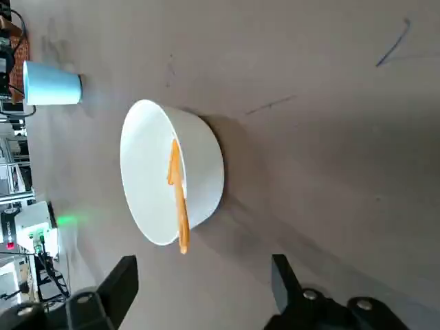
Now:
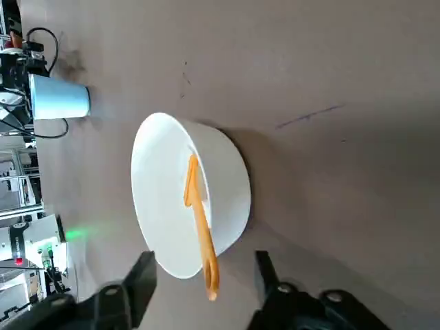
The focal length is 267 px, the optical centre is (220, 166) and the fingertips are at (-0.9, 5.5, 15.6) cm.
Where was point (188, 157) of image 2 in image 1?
[171, 141]
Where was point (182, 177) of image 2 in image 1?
[166, 160]
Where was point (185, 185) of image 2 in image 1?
[169, 167]
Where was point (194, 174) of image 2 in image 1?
[176, 157]
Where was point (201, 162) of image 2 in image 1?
[179, 144]
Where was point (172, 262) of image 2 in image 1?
[155, 233]
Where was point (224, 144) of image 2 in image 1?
[202, 129]
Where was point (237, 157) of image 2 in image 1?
[213, 141]
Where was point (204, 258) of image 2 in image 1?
[179, 223]
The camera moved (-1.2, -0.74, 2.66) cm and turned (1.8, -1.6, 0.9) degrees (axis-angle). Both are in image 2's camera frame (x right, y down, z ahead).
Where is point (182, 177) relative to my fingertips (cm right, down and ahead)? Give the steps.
Same point in image 1: (166, 160)
Lens distortion: small
Without the rotation = (166, 160) rotated by (-1.8, 1.6, -0.9) degrees = (174, 169)
Disparity in x = 174 - 182 = -8 px, too small to triangulate
Estimated depth ~ 23.6 cm
Right of the camera = (x - centre x) * depth / focal length = (182 - 220) * 23.6 / 267 = -3.4 cm
Down from the camera = (y - centre y) * depth / focal length = (177 - 166) * 23.6 / 267 = 1.0 cm
From the fingertips = (right, down, depth) - fingertips = (-3.4, 1.0, 23.6) - (-0.9, 5.5, 15.6) = (-2.5, -4.5, 8.0) cm
Between the fingers? no
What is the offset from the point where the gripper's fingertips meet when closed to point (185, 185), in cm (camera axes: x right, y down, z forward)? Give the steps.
Same point in image 1: (169, 167)
Lens distortion: small
Without the rotation = (169, 167) rotated by (-1.8, 1.6, -0.9) degrees = (177, 176)
Disparity in y = 176 - 185 = -9 px, too small to triangulate
Estimated depth ~ 21.4 cm
Right of the camera = (x - centre x) * depth / focal length = (185 - 220) * 21.4 / 267 = -2.8 cm
Down from the camera = (y - centre y) * depth / focal length = (185 - 166) * 21.4 / 267 = 1.5 cm
From the fingertips = (right, down, depth) - fingertips = (-2.8, 1.5, 21.4) - (-0.9, 5.5, 15.6) = (-1.9, -4.0, 5.8) cm
Between the fingers? no
